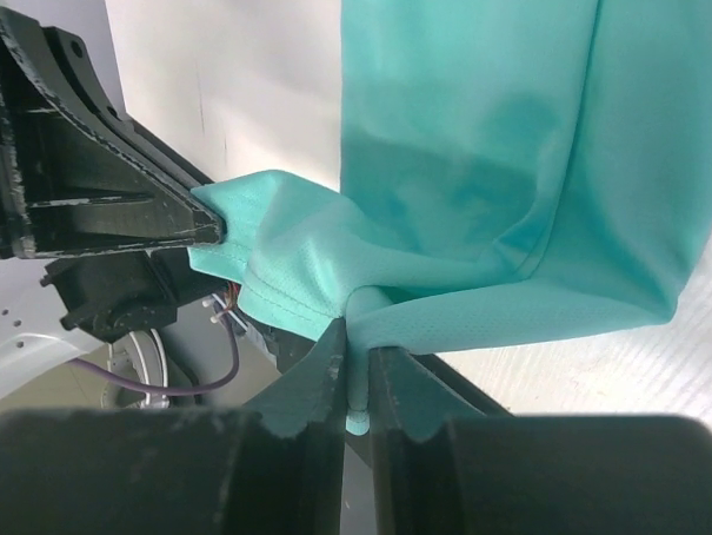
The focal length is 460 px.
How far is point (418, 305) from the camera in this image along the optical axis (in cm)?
12.5

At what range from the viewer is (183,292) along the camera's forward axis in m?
0.443

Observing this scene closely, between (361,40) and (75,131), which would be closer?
(75,131)

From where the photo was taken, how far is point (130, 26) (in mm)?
479

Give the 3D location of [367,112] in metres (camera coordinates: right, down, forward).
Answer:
(0.007, -0.087, 0.257)

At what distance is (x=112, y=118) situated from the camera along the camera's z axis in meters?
0.215

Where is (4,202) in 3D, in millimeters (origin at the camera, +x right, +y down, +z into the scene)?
(-145, -27, 190)

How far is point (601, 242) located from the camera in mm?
180

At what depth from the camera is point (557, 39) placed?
16.8 cm

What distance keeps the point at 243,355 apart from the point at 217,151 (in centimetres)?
24.9

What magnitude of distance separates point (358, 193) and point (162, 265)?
0.243m

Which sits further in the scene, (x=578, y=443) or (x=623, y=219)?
(x=623, y=219)

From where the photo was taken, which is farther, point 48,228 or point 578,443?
point 48,228

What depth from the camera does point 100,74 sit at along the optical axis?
0.613 m

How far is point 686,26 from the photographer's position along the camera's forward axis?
0.460 feet

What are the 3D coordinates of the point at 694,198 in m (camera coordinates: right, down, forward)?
(0.117, -0.024, 0.155)

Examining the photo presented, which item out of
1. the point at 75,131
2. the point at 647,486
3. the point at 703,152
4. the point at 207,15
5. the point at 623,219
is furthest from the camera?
the point at 207,15

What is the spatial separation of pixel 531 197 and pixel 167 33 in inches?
14.99

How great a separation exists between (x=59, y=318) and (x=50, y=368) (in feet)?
0.173

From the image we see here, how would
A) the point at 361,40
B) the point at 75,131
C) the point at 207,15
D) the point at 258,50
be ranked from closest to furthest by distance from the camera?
the point at 75,131 → the point at 361,40 → the point at 258,50 → the point at 207,15

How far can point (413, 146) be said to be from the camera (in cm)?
24.1

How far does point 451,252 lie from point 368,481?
28.4 cm

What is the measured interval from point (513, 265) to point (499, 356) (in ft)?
0.275
